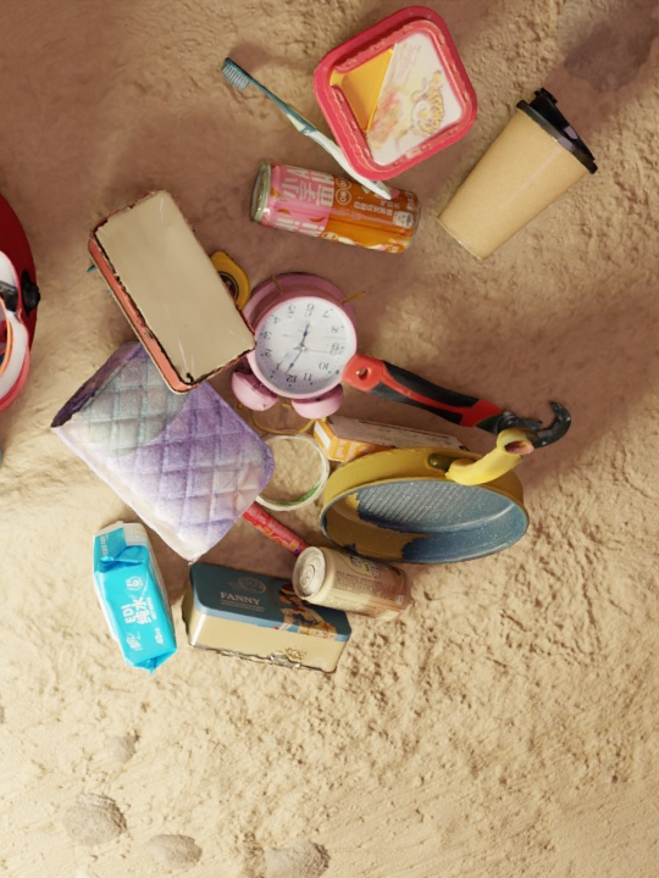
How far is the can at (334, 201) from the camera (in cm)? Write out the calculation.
Edges: (254, 188), (417, 225)
Physical size parallel to the image plane ≈ 15.3 cm
Size in pixels = √((417 − 254)² + (225 − 188)²) = 167 px
Focal length ≈ 1120 px
Depth = focal length × physical size / size in pixels = 1120 × 15.3 / 167 = 102.6 cm
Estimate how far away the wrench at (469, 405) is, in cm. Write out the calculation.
Edges: (343, 374), (567, 430)
Physical size parallel to the image plane ≈ 22.7 cm
Size in pixels = √((567 − 343)² + (430 − 374)²) = 231 px
Depth = focal length × physical size / size in pixels = 1120 × 22.7 / 231 = 110.1 cm
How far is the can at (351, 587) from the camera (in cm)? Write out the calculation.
Edges: (293, 570), (409, 596)
Physical size parallel to the image plane ≈ 12.4 cm
Size in pixels = √((409 − 293)² + (596 − 570)²) = 119 px
Depth = focal length × physical size / size in pixels = 1120 × 12.4 / 119 = 116.7 cm
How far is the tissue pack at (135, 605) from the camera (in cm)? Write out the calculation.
Edges: (110, 525), (153, 671)
Physical size parallel to the image plane ≈ 15.5 cm
Size in pixels = √((153 − 110)² + (671 − 525)²) = 152 px
Depth = focal length × physical size / size in pixels = 1120 × 15.5 / 152 = 114.2 cm
